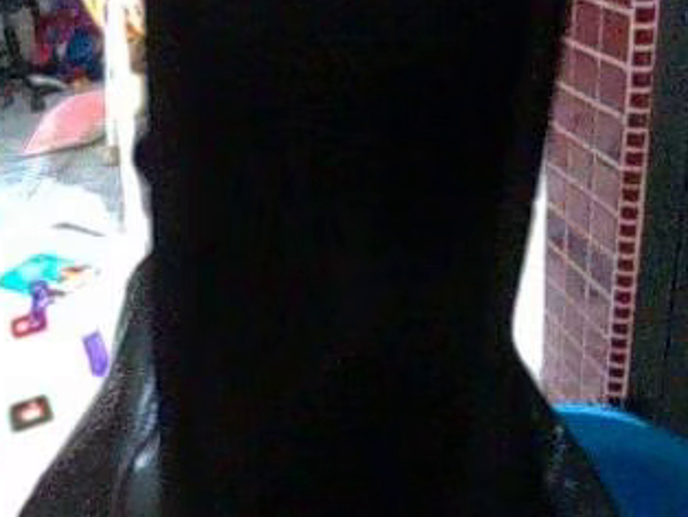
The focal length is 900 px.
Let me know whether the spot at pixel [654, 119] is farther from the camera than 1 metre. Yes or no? No
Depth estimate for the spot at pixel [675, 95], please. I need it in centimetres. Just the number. 83.9
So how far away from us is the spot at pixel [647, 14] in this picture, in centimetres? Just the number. 80.8
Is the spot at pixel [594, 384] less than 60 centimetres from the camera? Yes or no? No
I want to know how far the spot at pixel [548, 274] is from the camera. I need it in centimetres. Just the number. 108.4
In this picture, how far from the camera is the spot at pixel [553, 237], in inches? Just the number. 41.5
